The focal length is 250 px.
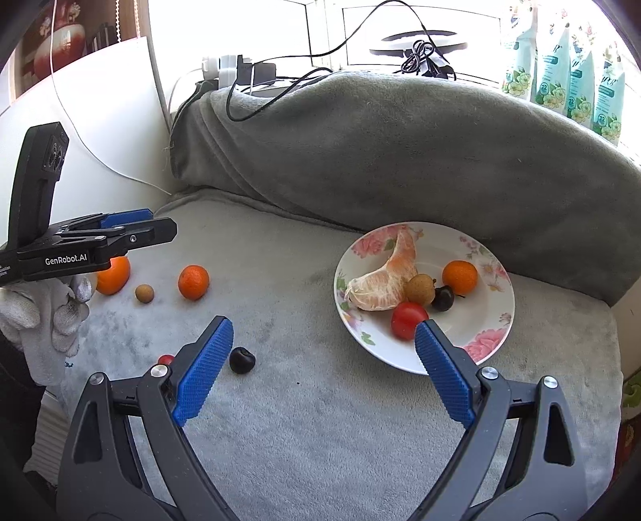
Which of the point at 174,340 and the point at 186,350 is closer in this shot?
the point at 186,350

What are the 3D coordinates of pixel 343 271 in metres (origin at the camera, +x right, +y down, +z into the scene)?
(0.021, 0.017, 0.235)

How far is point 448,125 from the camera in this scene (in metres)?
0.180

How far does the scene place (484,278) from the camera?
0.214 m

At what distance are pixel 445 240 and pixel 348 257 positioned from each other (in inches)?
4.58

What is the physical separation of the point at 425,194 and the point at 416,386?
190mm

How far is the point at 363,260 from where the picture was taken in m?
0.252

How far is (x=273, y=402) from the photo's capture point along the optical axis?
172 millimetres

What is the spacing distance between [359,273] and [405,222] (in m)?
0.087

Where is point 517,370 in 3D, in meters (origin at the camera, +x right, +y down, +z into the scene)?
(0.179, 0.108, 0.155)

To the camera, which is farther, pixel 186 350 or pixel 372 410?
pixel 372 410

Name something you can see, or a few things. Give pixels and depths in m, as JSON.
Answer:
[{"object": "brown longan", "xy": [420, 289], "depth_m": 0.200}, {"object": "mandarin", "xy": [193, 281], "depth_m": 0.246}, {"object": "dark cherry", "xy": [241, 360], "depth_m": 0.187}, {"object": "floral plate", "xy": [497, 321], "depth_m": 0.173}, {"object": "cherry tomato", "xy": [409, 320], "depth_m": 0.188}]

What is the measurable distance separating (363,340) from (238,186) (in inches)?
13.06

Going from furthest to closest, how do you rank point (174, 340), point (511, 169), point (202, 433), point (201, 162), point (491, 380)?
point (201, 162)
point (174, 340)
point (511, 169)
point (202, 433)
point (491, 380)

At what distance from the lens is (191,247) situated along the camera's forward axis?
33.2 cm

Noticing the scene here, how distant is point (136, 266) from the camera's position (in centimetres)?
31.6

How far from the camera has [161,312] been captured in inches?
9.79

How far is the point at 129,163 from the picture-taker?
351 mm
